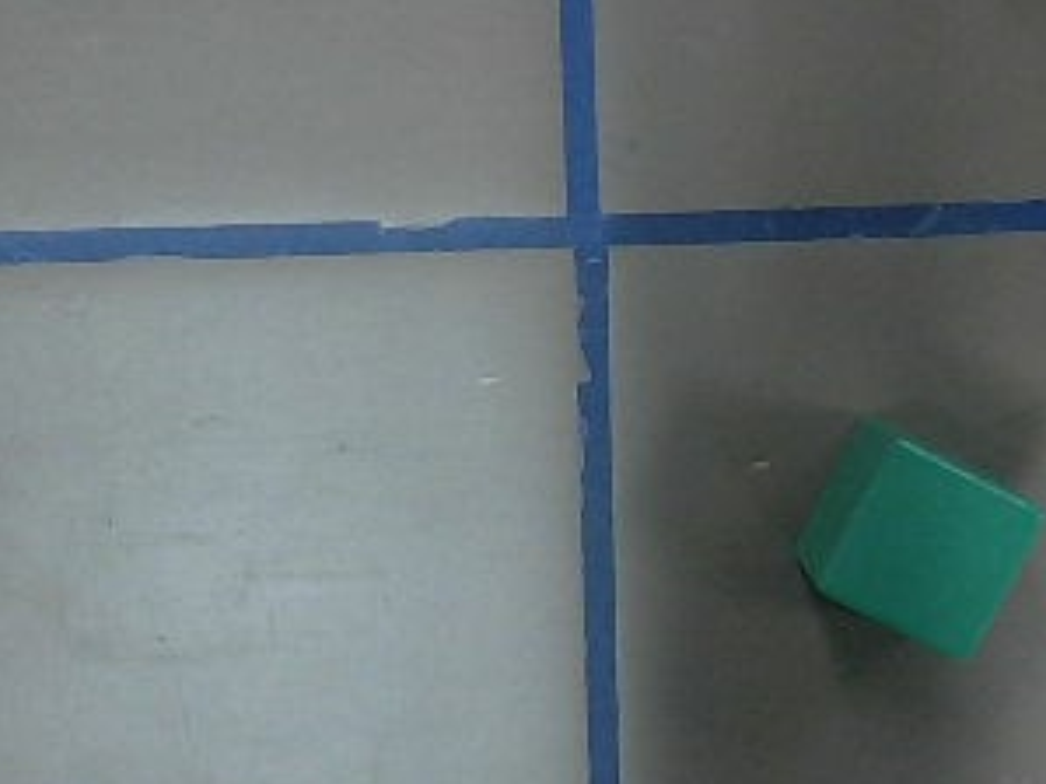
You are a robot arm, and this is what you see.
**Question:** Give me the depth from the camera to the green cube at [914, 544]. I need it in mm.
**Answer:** 452

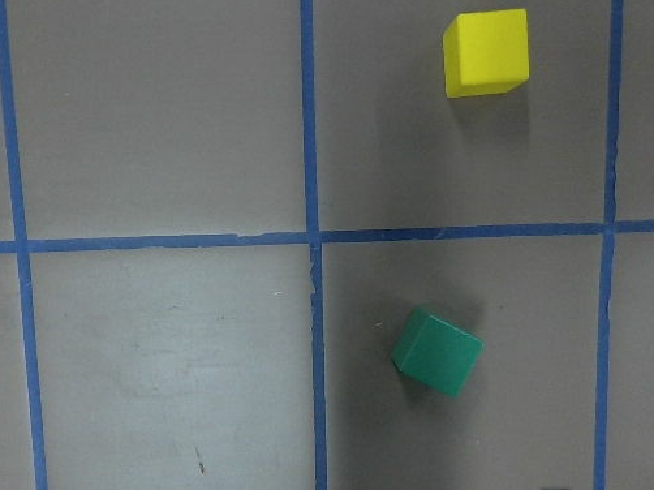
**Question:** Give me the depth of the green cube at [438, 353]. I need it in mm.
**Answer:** 453

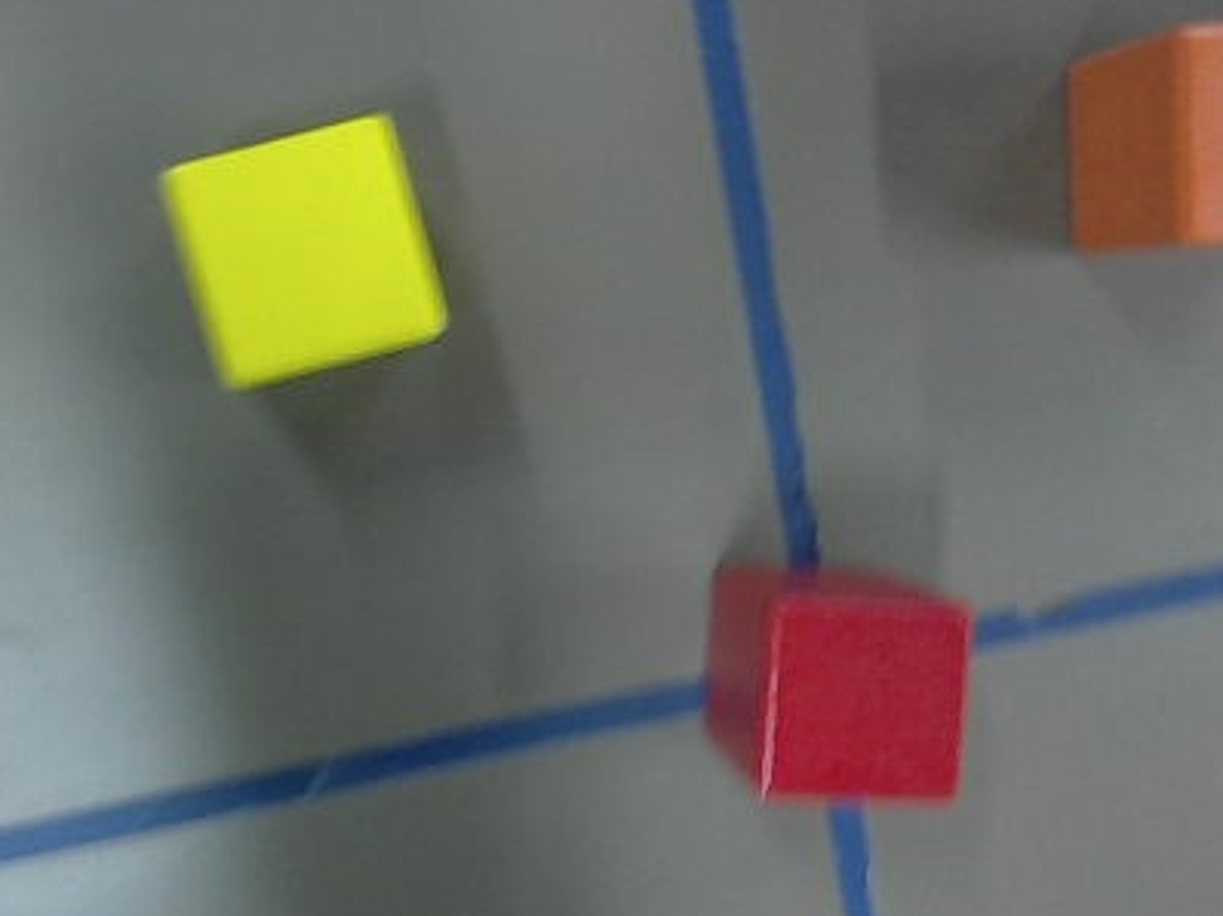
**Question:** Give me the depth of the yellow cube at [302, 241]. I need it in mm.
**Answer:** 309

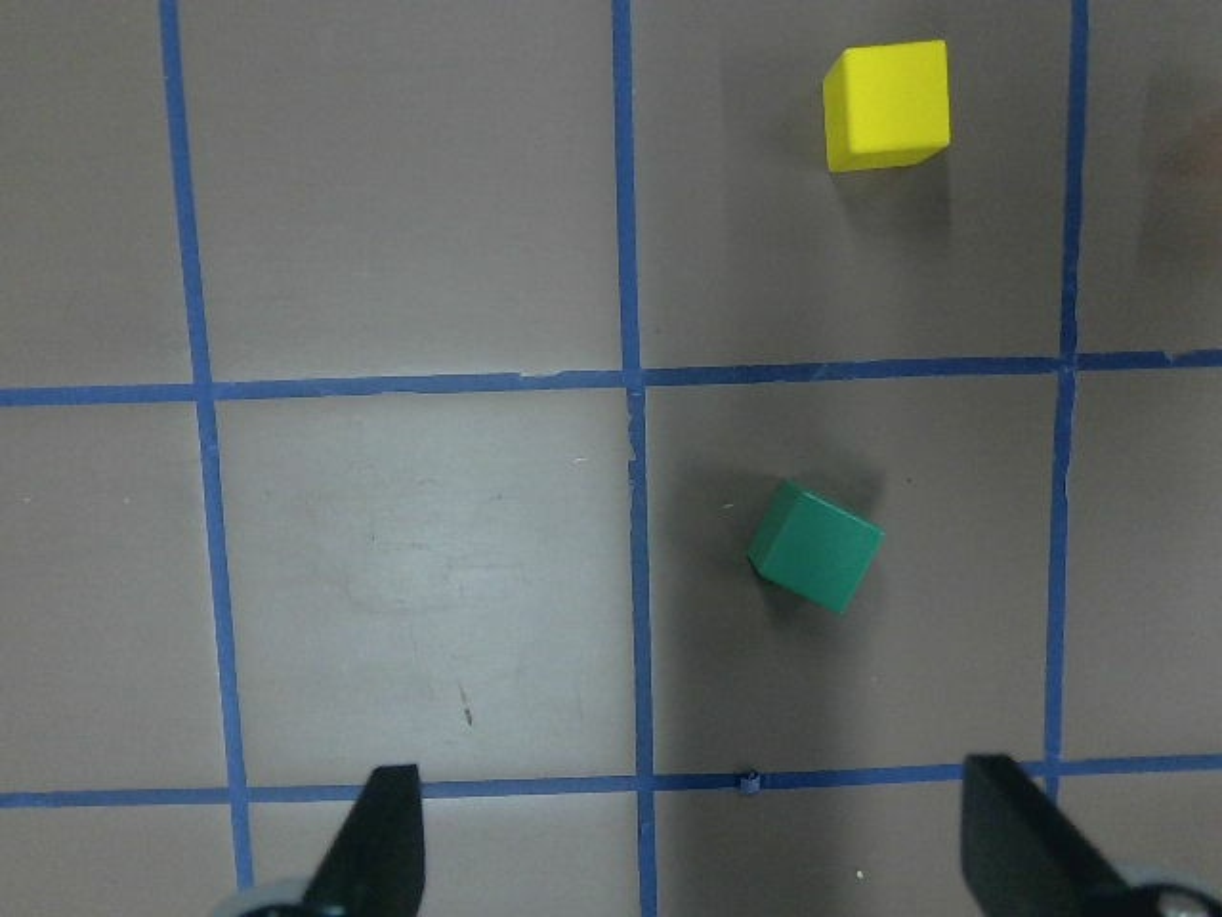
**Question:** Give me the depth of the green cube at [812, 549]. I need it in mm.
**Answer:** 452

